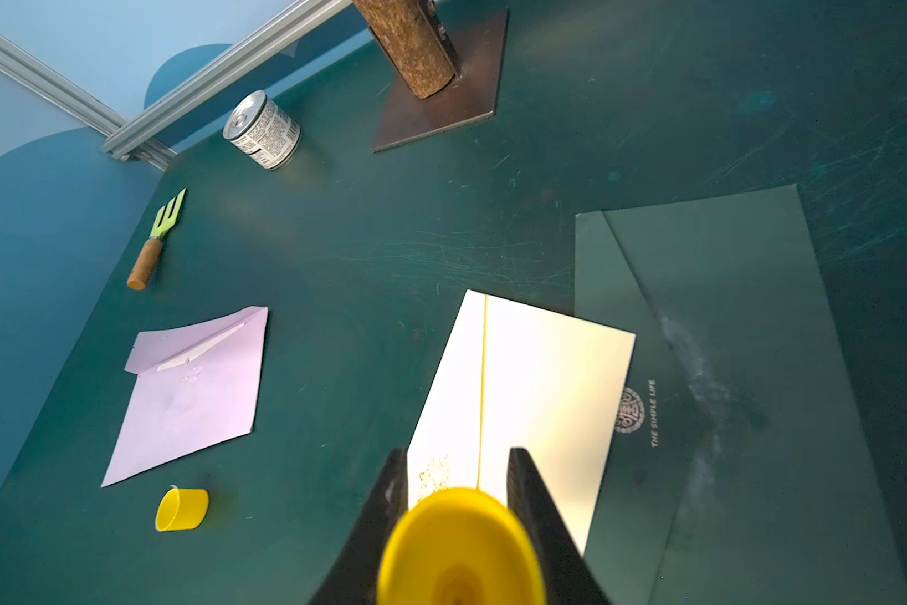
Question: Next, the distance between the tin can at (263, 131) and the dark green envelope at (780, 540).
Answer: Best guess: 56.1 cm.

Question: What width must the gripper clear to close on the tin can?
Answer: 9.3 cm, roughly.

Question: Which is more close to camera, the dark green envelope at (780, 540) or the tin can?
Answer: Going with the dark green envelope.

